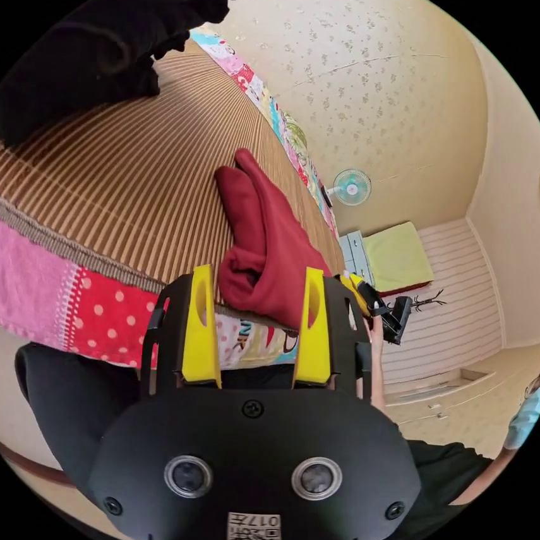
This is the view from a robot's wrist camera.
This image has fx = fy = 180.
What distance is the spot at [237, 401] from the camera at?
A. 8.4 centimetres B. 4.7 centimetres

B. 4.7 centimetres

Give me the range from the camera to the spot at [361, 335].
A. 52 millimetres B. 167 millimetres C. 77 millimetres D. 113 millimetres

C. 77 millimetres

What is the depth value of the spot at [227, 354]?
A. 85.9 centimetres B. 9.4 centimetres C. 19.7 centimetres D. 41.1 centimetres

C. 19.7 centimetres

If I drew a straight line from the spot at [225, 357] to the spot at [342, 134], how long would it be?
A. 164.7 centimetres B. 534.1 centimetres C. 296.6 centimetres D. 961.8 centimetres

A. 164.7 centimetres

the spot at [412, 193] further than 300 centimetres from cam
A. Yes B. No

B. No

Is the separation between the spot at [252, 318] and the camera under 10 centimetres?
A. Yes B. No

B. No

